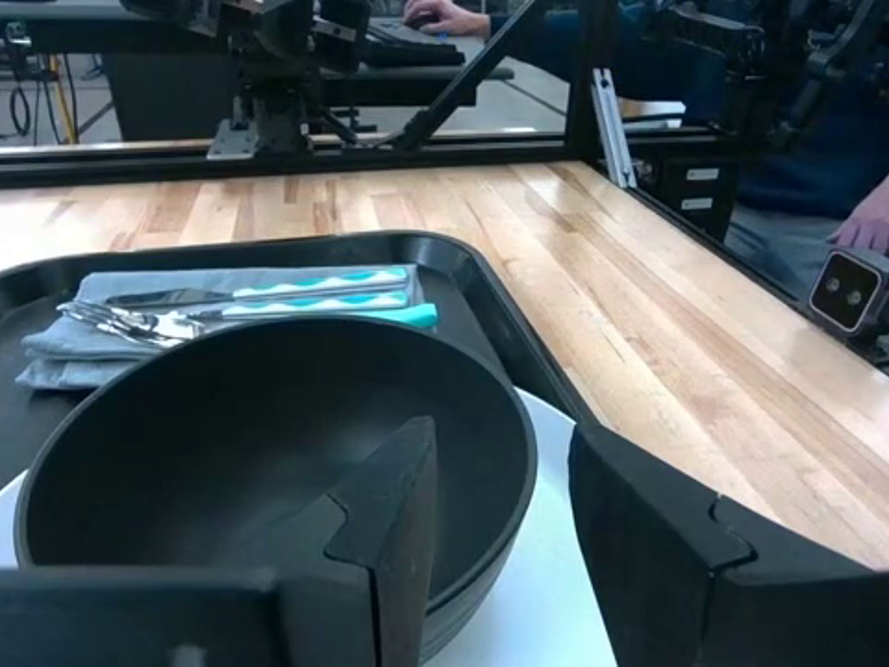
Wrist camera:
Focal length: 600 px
In the left-right direction, the grey cloth napkin at (80,354) is displaced from the claw by 0.225 m left.
To be level with the grey cloth napkin at (80,354), the gripper must still advance 0.224 m.
